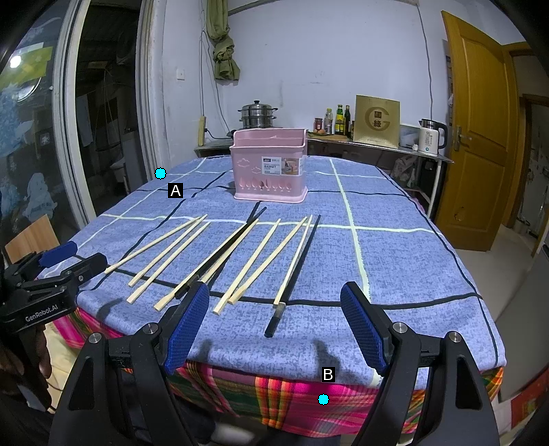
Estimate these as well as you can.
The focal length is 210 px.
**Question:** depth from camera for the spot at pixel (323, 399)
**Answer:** 0.124 meters

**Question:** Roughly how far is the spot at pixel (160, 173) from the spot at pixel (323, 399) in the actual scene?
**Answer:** 1.485 meters

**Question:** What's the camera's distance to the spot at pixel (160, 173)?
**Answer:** 1.254 meters

